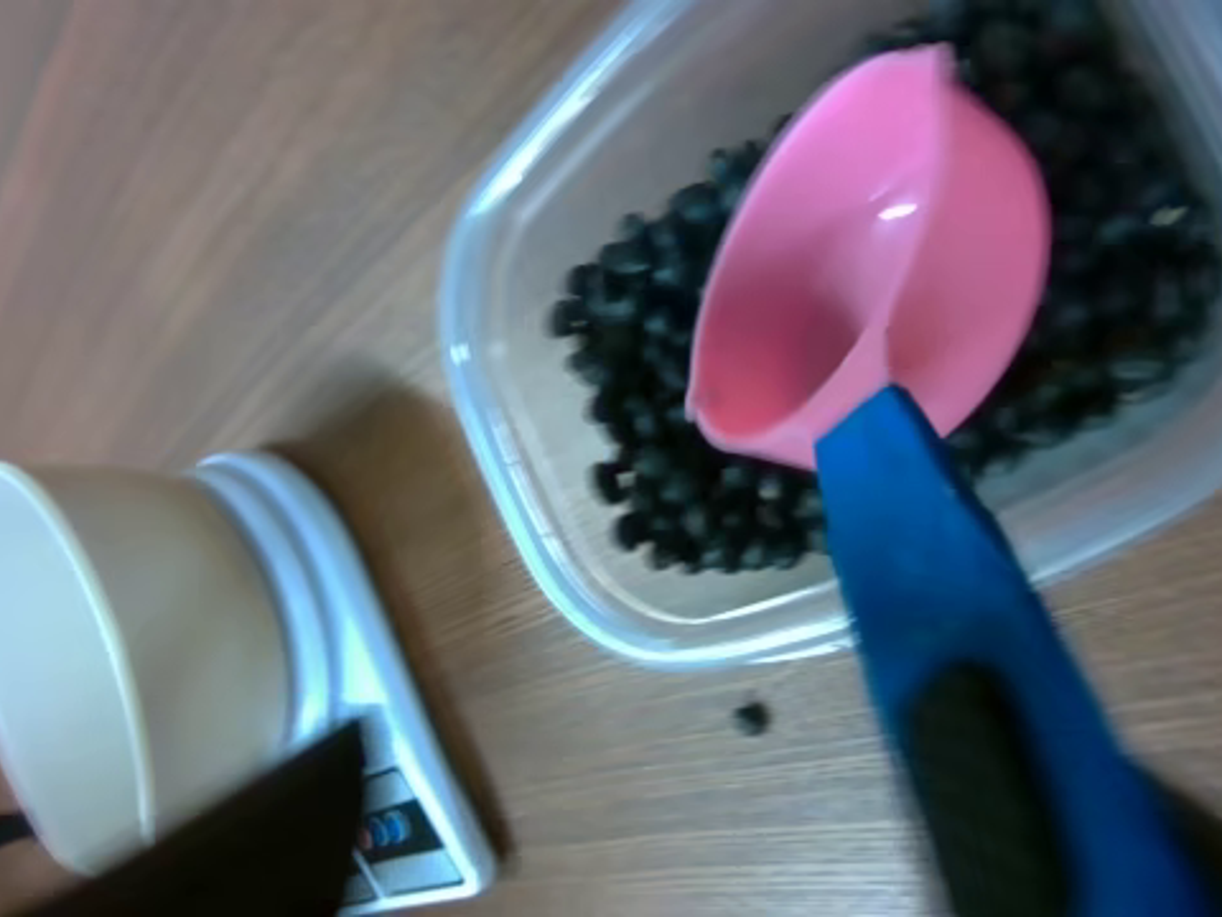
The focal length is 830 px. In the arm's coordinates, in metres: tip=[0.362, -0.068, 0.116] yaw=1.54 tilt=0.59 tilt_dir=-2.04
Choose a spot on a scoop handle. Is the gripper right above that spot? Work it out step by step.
Scoop handle: at (1039, 803)
Where the gripper would land: (989, 515)
Offset right in the image ≈ 0.037 m
Offset up in the image ≈ 0.011 m, after correcting for the viewing angle (in raw pixels, the point is below the landing spot)
Image right, in the arm's axes = (cos(yaw), sin(yaw)) = (cos(1.54), sin(1.54)) = (0.031, 1.000)
Image up, in the arm's axes = (-sin(yaw), cos(yaw)) = (-1.000, 0.031)
Move = offset right * image right + offset up * image up = 0.037 * (0.031, 1.000) + 0.011 * (-1.000, 0.031) = (-0.010, 0.037) m
New position = tip + move = (0.362, -0.068) + (-0.010, 0.037) = (0.352, -0.031) m
Length of the move = sqrt((-0.010)^2 + 0.037^2) = 0.038 m
Lined up (within 0.02 m)? 0.038 >= 0.02, so no
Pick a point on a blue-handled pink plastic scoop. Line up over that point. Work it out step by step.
Blue-handled pink plastic scoop: at (882, 360)
Where the gripper would land: (989, 515)
Offset right in the image ≈ 0.001 m
Offset up in the image ≈ 0.042 m
Image right, in the arm's axes = (cos(yaw), sin(yaw)) = (cos(1.54), sin(1.54)) = (0.031, 1.000)
Image up, in the arm's axes = (-sin(yaw), cos(yaw)) = (-1.000, 0.031)
Move = offset right * image right + offset up * image up = 0.001 * (0.031, 1.000) + 0.042 * (-1.000, 0.031) = (-0.042, 0.002) m
New position = tip + move = (0.362, -0.068) + (-0.042, 0.002) = (0.320, -0.066) m
Length of the move = sqrt((-0.042)^2 + 0.002^2) = 0.042 m
Lined up before moving (within 0.02 m)? 0.042 >= 0.02, so no
